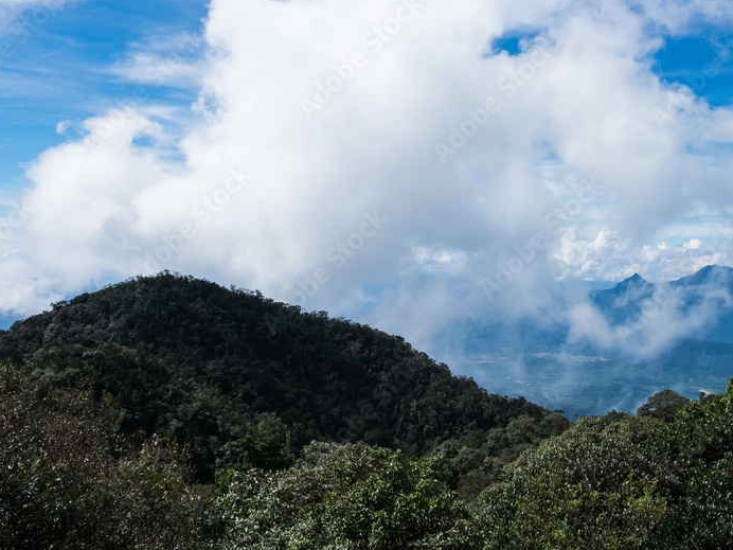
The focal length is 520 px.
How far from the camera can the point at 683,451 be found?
2018cm

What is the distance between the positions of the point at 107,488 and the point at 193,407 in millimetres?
52972

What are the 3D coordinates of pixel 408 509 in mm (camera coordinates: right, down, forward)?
(1360, 7189, 15898)

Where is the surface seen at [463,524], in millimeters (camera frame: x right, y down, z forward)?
(3147, 7919, 16276)

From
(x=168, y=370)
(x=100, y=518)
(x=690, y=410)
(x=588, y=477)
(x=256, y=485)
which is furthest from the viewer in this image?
(x=168, y=370)

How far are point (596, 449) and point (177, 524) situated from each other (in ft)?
48.5

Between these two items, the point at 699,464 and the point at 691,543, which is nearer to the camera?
the point at 691,543

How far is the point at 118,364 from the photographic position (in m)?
65.1

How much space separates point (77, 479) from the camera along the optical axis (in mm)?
12851

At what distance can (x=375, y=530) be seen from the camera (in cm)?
1539

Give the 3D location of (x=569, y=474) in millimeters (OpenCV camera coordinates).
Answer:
(7386, 7219, 18084)

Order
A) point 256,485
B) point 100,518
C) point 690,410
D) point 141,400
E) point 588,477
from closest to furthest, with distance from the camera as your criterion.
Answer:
1. point 100,518
2. point 588,477
3. point 256,485
4. point 690,410
5. point 141,400

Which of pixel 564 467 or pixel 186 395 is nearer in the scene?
pixel 564 467

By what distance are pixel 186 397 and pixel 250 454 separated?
28530 millimetres

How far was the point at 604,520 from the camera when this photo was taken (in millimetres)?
15081

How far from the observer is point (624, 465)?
18139mm

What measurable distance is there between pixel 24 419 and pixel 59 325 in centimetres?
7753

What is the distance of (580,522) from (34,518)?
14.0 metres

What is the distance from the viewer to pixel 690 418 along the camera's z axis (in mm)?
26836

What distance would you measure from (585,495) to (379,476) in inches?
262

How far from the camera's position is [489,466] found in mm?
53697

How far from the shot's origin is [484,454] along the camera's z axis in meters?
60.6
